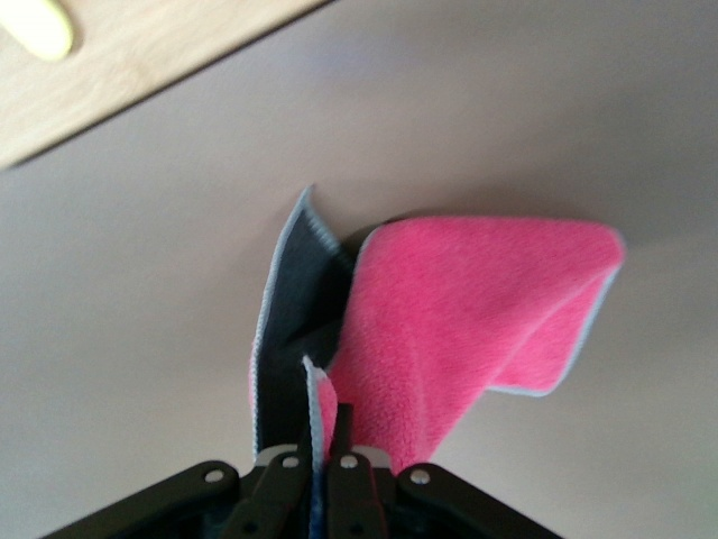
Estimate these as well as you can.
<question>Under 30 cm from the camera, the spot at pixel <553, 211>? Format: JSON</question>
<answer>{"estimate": true}</answer>
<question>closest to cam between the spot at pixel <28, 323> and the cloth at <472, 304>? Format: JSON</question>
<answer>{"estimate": "cloth at <472, 304>"}</answer>
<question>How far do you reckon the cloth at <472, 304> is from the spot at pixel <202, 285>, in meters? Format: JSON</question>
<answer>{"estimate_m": 0.158}</answer>
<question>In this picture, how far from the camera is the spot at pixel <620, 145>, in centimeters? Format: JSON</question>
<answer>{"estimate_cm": 20.9}</answer>
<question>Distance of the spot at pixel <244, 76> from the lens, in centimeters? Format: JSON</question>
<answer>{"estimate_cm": 19.9}</answer>
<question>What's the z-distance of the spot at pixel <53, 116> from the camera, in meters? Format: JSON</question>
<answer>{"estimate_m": 0.202}</answer>
